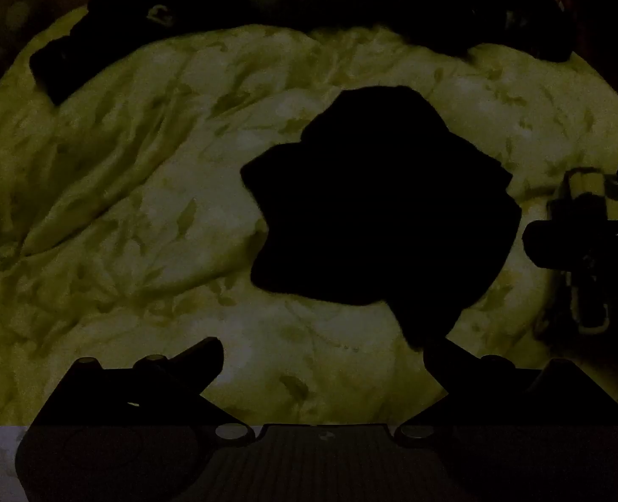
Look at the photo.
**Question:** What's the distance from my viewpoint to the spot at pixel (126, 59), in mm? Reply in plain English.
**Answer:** The distance between the lens and the spot at pixel (126, 59) is 313 mm.

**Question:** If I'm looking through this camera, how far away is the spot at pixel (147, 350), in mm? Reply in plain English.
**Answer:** The z-distance from the camera to the spot at pixel (147, 350) is 309 mm.

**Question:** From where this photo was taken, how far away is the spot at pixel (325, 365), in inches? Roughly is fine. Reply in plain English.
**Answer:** Seen from the camera, the spot at pixel (325, 365) lies at a depth of 11 in.

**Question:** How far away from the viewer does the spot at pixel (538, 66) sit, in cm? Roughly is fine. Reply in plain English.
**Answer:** The spot at pixel (538, 66) has a depth from the camera of 30 cm.

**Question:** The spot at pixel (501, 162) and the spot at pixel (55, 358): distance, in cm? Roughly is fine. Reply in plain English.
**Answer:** Measured in 3D, the distance from the spot at pixel (501, 162) to the spot at pixel (55, 358) is 64 cm.

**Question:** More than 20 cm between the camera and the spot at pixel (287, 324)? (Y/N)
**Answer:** Y

